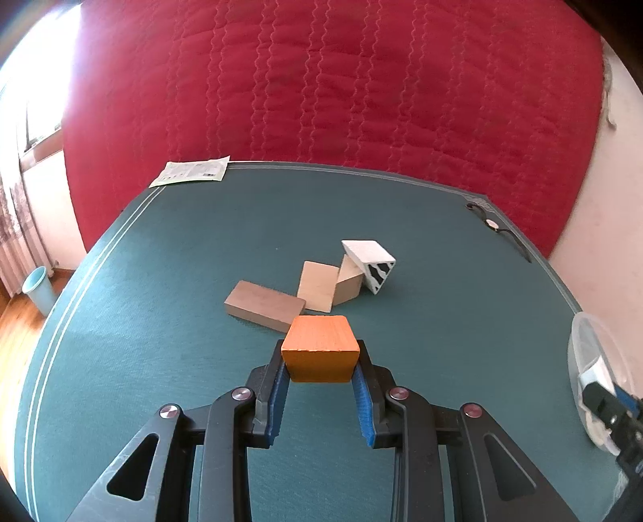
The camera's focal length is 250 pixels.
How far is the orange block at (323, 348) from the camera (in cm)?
9.6
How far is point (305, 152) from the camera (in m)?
0.466
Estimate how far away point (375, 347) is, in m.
0.189
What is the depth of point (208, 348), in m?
0.168
